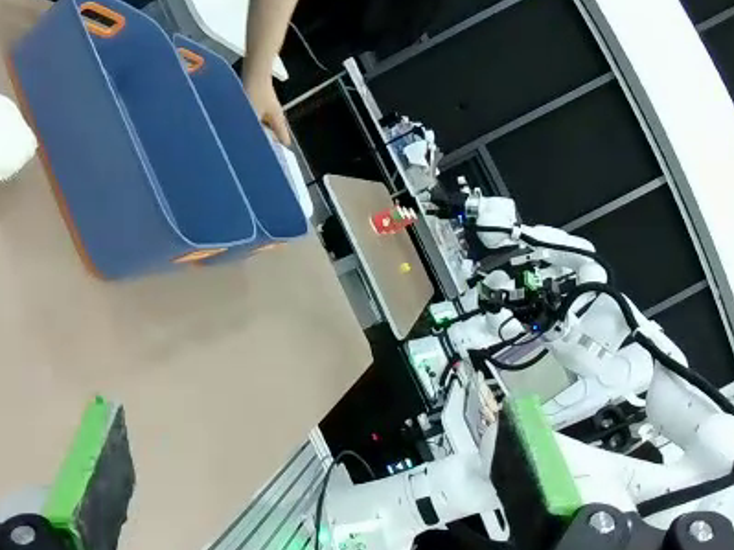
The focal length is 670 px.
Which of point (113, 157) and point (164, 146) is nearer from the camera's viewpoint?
point (113, 157)

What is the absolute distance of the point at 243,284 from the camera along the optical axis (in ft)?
2.737

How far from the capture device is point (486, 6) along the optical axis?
4.456 m

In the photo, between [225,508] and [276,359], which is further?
[276,359]

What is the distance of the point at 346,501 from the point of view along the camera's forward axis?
1092 mm

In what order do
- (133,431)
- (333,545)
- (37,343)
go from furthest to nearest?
(333,545) > (133,431) > (37,343)

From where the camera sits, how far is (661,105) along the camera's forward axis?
13.287 feet

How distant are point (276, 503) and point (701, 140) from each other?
4039mm

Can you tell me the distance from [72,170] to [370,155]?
423.0 centimetres

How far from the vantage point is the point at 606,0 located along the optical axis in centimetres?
406.4

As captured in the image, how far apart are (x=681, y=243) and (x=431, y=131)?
1958 millimetres

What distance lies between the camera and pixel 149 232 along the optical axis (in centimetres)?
51.2

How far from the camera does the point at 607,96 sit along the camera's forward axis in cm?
436.8

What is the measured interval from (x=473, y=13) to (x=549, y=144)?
1071 millimetres

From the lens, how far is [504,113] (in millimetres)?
4521

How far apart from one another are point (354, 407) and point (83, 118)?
1.732 m

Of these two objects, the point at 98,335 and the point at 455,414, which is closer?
the point at 98,335

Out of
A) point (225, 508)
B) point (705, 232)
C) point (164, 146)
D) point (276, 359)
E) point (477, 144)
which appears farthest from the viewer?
point (477, 144)

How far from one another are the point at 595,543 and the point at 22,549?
0.087 meters

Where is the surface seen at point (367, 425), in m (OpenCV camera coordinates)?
(0.006, 0.487, 2.123)

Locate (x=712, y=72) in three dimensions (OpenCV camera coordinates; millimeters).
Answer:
(2366, -1300, 3946)

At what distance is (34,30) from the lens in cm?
52.0

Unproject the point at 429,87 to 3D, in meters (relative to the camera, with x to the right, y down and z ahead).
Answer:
(0.462, -1.322, 4.605)
